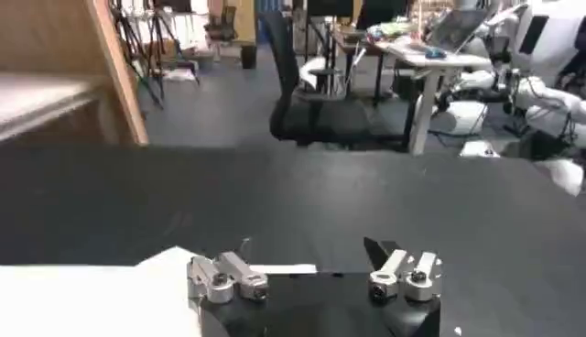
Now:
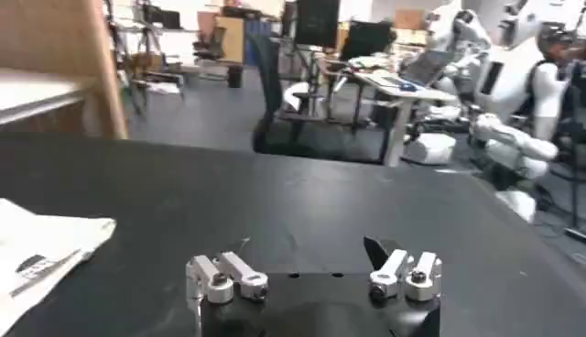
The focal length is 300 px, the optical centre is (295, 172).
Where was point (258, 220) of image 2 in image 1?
[276, 234]
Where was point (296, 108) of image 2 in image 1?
[313, 86]
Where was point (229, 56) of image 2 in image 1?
[241, 36]
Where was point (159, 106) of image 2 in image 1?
[177, 95]
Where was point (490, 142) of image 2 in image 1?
[532, 109]
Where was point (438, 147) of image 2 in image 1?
[468, 116]
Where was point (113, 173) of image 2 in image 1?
[119, 185]
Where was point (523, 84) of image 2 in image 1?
[571, 39]
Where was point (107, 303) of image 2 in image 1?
out of view
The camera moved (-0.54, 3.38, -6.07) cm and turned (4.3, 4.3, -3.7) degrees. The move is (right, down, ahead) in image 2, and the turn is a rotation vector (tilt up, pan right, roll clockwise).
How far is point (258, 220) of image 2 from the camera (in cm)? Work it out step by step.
In image 1: (276, 234)
Lens distortion: small
Corrected for the turn = (276, 234) rotated by (-4.3, -4.3, 3.7) degrees = (248, 256)
Parallax in y = 256 − 220 = 36 px
Pixels from centre = 256 − 172 = 84 px
Depth = (focal length × move down − pixels from centre × move ahead) / parallax = (300 × 3.38 − 84 × (-6.07)) / 36 = (1014 − (-509.88)) / 36 = 1523.88 / 36 = 42.3 cm
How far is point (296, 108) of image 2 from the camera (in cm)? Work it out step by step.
In image 1: (313, 86)
Lens distortion: small
Corrected for the turn = (313, 86) rotated by (-4.3, -4.3, 3.7) degrees = (295, 111)
Parallax in y = 111 − 108 = 3 px, too small to triangulate
Estimated depth ≈ 195.7 cm
